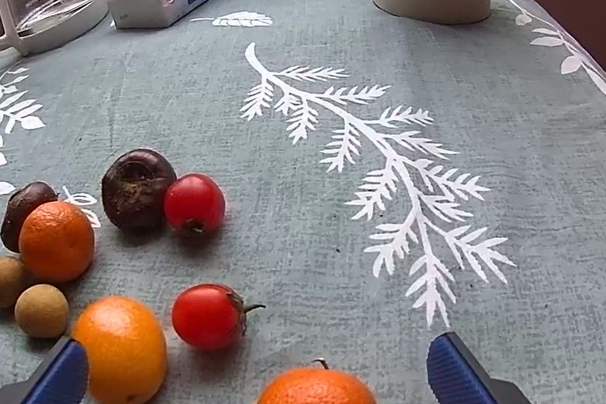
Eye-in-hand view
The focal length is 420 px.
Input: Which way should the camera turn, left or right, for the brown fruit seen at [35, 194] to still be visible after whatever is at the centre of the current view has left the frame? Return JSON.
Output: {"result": "left"}
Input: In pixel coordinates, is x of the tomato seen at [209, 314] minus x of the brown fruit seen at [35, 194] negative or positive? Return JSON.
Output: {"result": "positive"}
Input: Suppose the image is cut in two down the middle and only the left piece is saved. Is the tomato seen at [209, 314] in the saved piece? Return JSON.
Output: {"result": "yes"}
